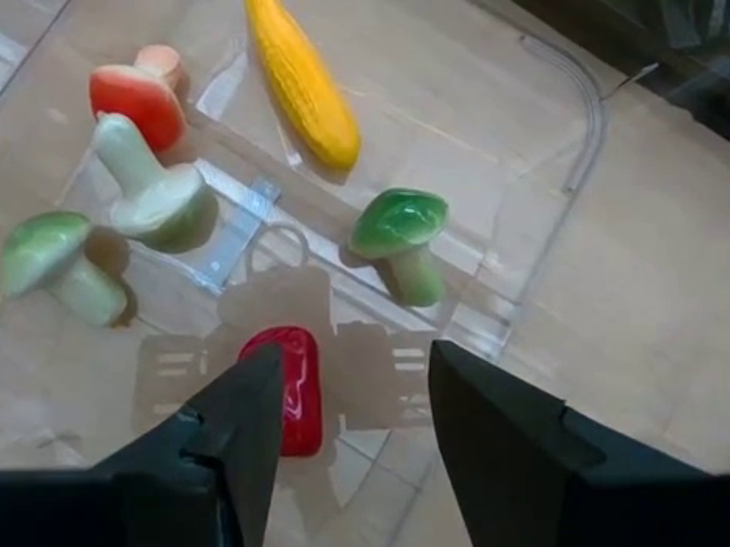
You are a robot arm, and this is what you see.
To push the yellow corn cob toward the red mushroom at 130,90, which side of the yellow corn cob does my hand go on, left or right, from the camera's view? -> right
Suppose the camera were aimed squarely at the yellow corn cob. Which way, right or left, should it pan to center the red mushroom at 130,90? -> left
